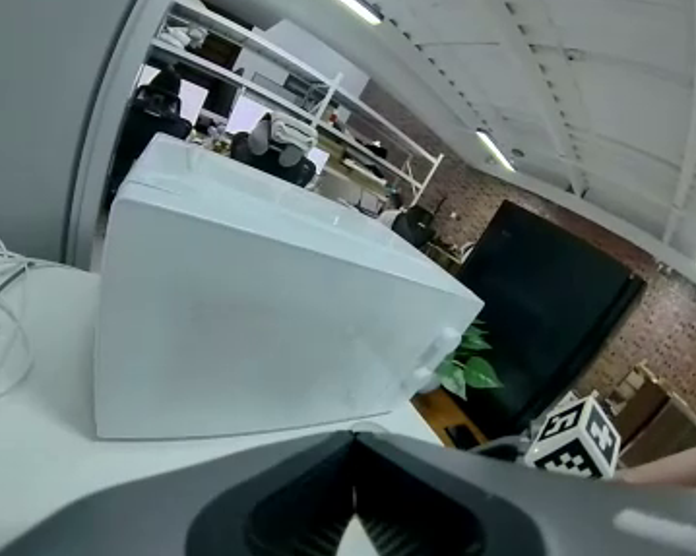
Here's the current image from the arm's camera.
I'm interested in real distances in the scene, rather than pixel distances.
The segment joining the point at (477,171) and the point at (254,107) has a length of 4.3 m.
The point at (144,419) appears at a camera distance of 0.2 m.
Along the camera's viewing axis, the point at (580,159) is 3.2 m out.
